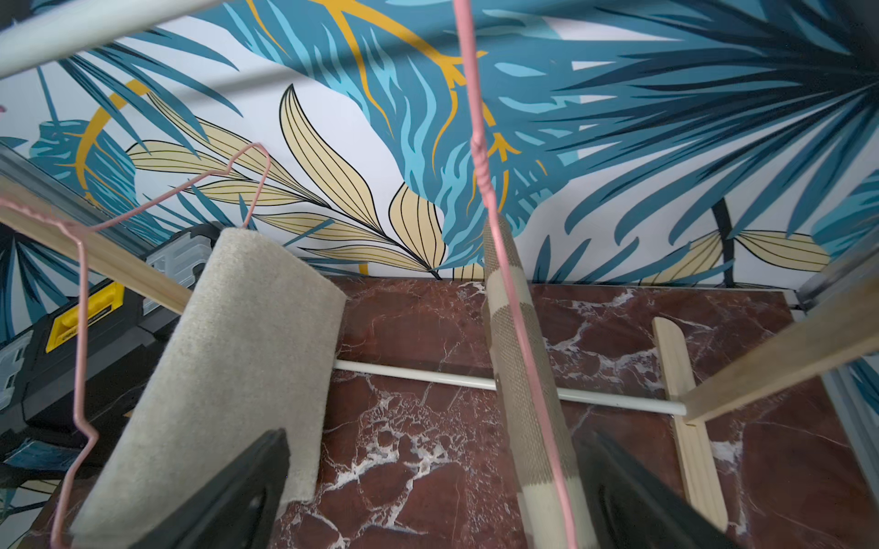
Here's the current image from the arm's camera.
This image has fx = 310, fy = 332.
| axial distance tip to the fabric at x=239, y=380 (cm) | 18.8 |
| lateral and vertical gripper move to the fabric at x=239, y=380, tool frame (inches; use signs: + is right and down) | (-8.4, 6.5) |
